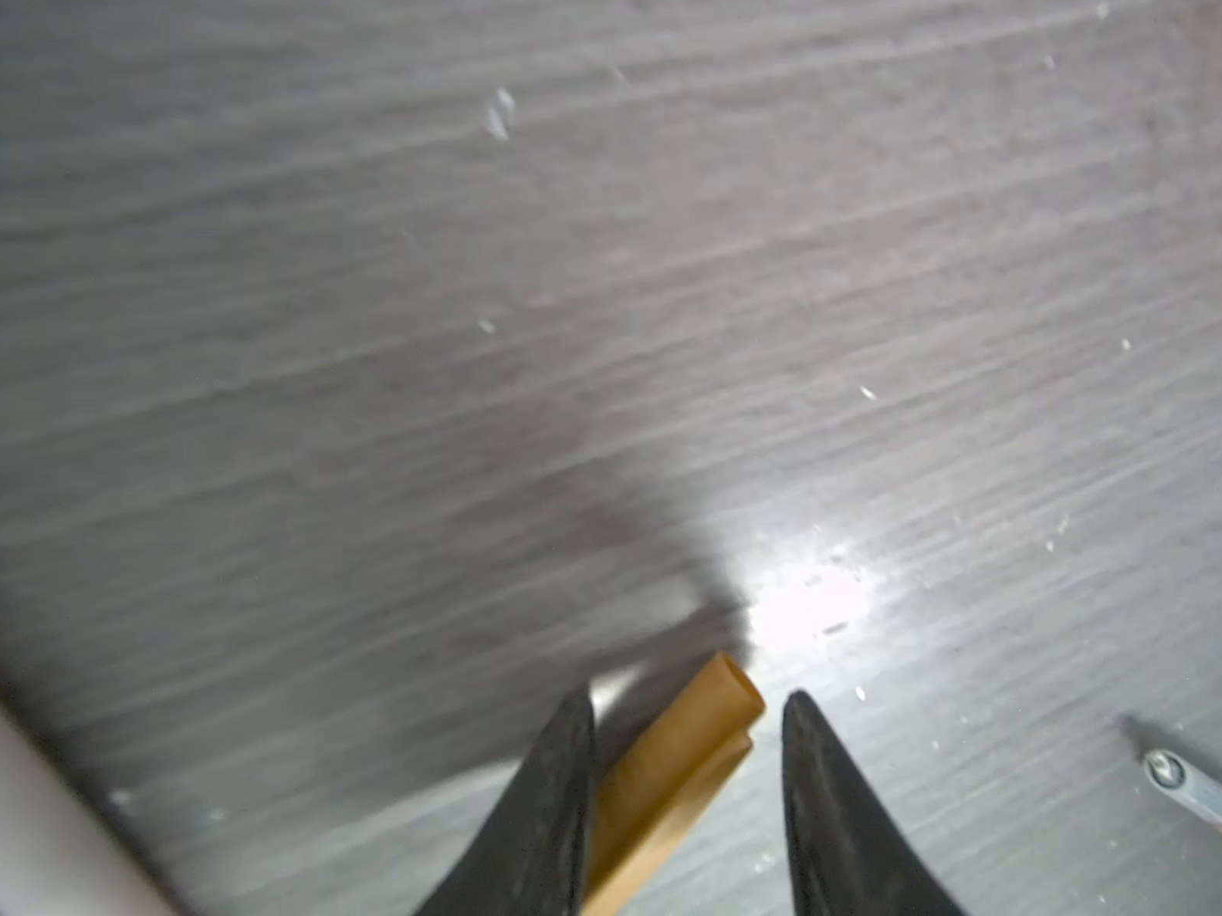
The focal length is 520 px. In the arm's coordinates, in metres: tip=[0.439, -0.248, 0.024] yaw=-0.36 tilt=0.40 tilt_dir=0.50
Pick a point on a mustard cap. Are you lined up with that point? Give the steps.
Mustard cap: at (685, 760)
Spot straight below the gripper: (675, 721)
Error right in the image ~ 0.001 m
Error up in the image ~ -0.006 m
Image right, in the arm's axes = (cos(yaw), sin(yaw)) = (cos(-0.36), sin(-0.36)) = (0.936, -0.352)
Image up, in the arm's axes = (-sin(yaw), cos(yaw)) = (0.352, 0.936)
Move = error right * image right + error up * image up = 0.001 * (0.936, -0.352) + (-0.006) * (0.352, 0.936) = (-0.001, -0.006) m
Target = tip + move = (0.439, -0.248) + (-0.001, -0.006) = (0.438, -0.254) m
Length of the move = sqrt((-0.001)**2 + (-0.006)**2) = 0.006 m
Lined up (within 0.02 m)? 0.006 < 0.02, so yes
